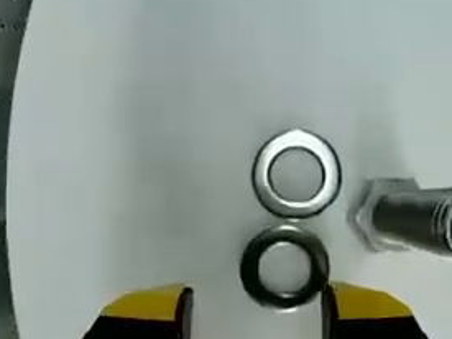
To fit around the washer at [295, 140], the fingers should spread 3.5 centimeters.
